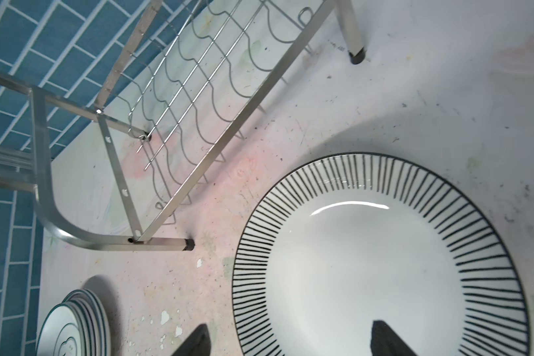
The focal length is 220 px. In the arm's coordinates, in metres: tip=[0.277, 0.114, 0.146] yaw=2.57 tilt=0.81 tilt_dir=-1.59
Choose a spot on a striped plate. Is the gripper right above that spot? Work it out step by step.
Striped plate: at (377, 273)
Where the gripper would land: (351, 291)
Offset right in the picture ≈ 0.024 m
Offset up in the picture ≈ 0.015 m
Picture right, in the arm's axes = (cos(yaw), sin(yaw)) = (cos(2.57), sin(2.57)) = (-0.841, 0.541)
Picture up, in the arm's axes = (-sin(yaw), cos(yaw)) = (-0.541, -0.841)
Move = offset right · picture right + offset up · picture up = 0.024 · (-0.841, 0.541) + 0.015 · (-0.541, -0.841) = (-0.028, 0.000) m
New position = tip + move = (0.277, 0.114) + (-0.028, 0.000) = (0.249, 0.114) m
Distance to move = √((-0.028)² + 0.000²) = 0.028 m
Lined up (within 0.02 m)? 0.028 ≥ 0.02, so no
